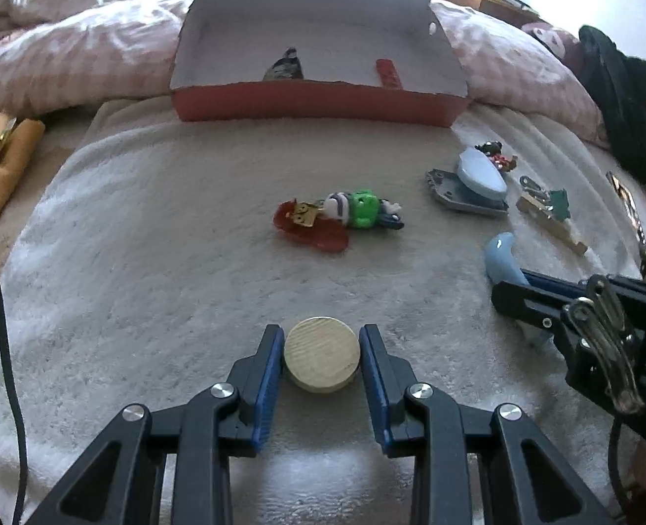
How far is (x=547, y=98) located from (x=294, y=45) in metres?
0.398

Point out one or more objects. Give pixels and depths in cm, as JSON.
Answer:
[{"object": "wooden disc", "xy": [322, 361], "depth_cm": 11.0}]

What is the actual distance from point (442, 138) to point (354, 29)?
0.189 meters

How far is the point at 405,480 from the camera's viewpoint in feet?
0.309

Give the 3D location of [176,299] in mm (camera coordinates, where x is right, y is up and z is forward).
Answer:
(-72, -19, 136)

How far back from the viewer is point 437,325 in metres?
0.140

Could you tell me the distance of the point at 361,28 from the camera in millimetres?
296

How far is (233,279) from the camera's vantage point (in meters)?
0.146

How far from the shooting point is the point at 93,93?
0.228 m

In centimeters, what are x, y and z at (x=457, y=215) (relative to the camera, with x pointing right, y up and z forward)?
(9.2, 3.2, 19.1)

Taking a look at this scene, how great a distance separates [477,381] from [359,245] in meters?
0.095

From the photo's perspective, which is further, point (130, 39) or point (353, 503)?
point (130, 39)

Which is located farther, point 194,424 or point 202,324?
point 202,324

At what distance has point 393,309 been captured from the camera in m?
0.144

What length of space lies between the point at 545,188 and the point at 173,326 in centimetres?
33.9

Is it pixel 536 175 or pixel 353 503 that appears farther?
pixel 536 175

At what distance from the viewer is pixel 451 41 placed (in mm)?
314

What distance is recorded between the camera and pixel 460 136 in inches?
10.67
